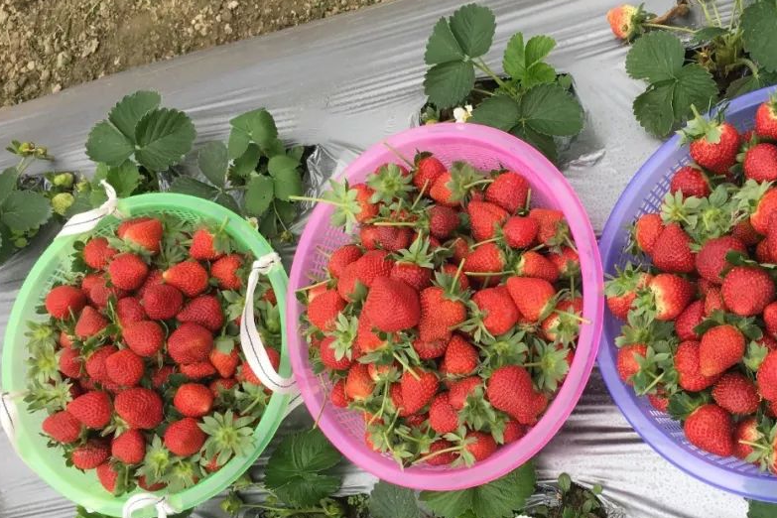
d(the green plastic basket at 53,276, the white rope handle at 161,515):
241 mm
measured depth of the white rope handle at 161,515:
715 mm
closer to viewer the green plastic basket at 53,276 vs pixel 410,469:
Pixel 410,469
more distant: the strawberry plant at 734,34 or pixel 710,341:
The strawberry plant at 734,34
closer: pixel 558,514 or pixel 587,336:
Pixel 587,336
